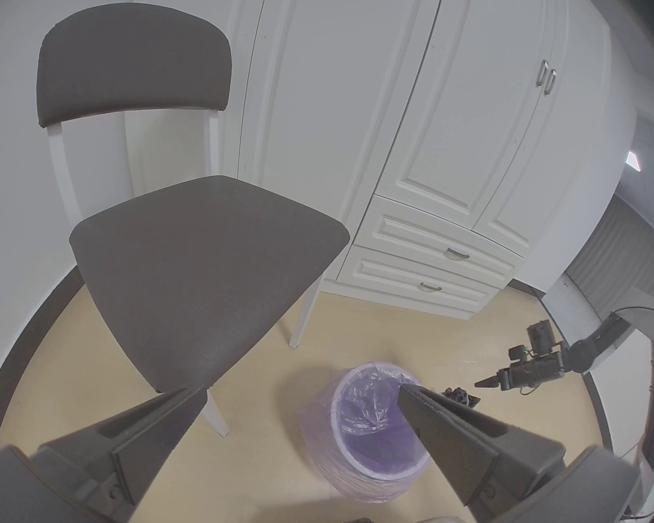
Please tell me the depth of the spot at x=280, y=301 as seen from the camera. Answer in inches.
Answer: 8.8 inches
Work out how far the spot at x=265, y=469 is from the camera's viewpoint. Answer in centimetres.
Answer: 34.3 centimetres
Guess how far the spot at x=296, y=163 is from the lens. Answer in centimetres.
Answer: 56.6 centimetres
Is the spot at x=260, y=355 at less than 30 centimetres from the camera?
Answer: no
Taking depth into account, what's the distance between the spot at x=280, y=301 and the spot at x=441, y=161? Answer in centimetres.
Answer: 61.6 centimetres
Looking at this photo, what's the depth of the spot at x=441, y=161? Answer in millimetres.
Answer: 565 millimetres
